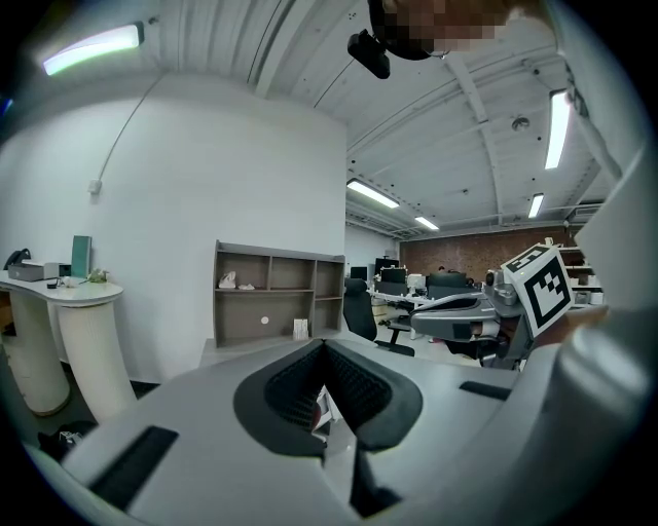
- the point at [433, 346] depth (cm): 218.6
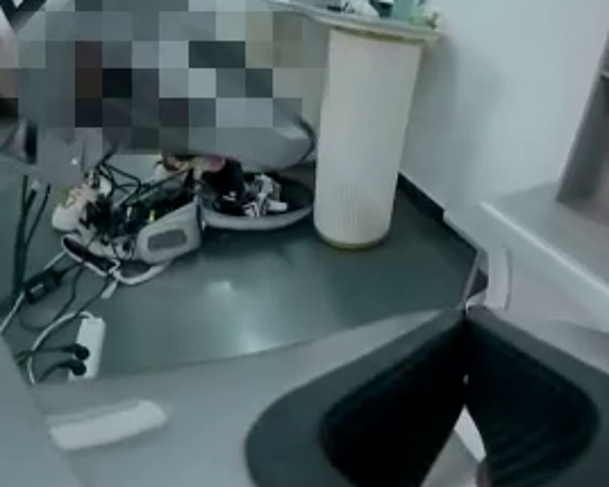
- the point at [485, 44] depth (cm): 88.1
